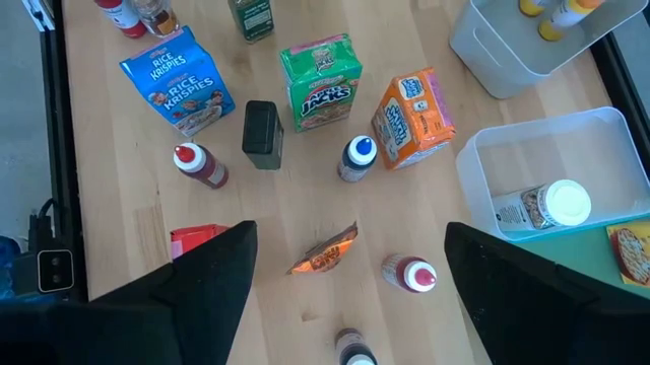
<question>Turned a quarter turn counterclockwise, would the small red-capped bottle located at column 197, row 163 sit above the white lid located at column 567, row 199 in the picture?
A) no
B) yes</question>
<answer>A) no</answer>
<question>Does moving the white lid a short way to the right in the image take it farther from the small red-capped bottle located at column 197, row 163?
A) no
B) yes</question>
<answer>B) yes</answer>
